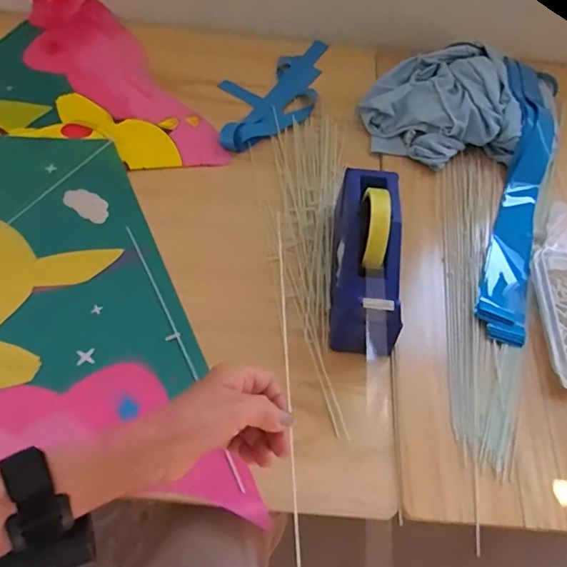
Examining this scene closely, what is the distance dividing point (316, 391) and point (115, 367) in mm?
221

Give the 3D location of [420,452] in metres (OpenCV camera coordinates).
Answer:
(0.141, 0.173, 0.512)

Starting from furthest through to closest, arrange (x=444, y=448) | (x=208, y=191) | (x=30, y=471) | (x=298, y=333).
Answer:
(x=208, y=191)
(x=298, y=333)
(x=444, y=448)
(x=30, y=471)

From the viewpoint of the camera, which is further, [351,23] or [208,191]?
[351,23]

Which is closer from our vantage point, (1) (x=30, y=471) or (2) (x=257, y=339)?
(1) (x=30, y=471)

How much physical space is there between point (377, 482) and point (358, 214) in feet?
0.932

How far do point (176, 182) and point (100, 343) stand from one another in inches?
9.93

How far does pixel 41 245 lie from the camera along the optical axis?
0.622 m

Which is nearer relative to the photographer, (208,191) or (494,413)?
(494,413)

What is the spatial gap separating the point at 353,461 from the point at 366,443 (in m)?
0.023

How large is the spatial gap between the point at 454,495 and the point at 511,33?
41.80 inches

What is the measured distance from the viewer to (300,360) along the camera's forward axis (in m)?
0.555

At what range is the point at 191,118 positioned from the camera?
759mm

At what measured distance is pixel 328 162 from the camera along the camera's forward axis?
2.367 ft

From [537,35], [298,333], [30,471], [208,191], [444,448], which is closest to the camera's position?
[30,471]

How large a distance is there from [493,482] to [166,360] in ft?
1.179

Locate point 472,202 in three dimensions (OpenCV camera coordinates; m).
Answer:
(0.263, -0.113, 0.697)

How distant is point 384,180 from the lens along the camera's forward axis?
0.586 m

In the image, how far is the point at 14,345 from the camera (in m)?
0.549

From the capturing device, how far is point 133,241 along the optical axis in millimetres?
636

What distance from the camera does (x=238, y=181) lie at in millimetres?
698

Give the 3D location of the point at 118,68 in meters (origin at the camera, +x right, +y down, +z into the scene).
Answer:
(-0.256, -0.333, 0.777)

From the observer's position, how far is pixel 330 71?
0.842 m
